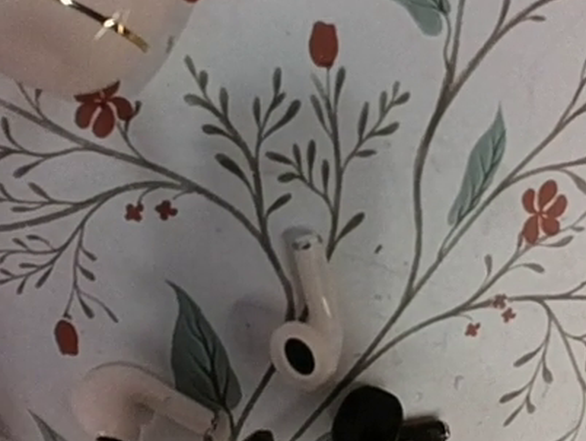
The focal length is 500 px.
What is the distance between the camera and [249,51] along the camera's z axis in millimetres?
96

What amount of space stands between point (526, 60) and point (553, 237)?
0.146 feet

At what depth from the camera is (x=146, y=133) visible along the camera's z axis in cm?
9.5

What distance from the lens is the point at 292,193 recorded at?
0.10 metres

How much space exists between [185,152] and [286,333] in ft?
0.13

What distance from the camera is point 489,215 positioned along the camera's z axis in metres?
0.11

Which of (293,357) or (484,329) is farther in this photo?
(484,329)

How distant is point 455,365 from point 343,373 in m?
0.03

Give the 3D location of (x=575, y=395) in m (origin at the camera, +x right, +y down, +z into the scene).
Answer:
(0.081, 0.052, 0.123)

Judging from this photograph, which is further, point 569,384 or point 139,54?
point 569,384

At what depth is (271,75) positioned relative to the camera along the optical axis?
0.10m

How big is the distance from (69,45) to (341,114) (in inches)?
2.16

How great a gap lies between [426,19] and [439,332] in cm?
7.2

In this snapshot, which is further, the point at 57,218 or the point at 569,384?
the point at 569,384

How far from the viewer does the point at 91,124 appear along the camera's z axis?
0.307 ft

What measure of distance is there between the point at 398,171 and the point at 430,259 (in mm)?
21

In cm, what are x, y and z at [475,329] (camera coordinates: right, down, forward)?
(4.4, 2.7, 11.4)

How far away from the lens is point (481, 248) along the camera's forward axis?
4.35 inches

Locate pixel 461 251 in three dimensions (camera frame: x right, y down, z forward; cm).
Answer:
(3.8, 0.7, 11.0)

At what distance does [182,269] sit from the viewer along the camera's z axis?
3.97 inches

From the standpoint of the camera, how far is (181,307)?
10.2 cm
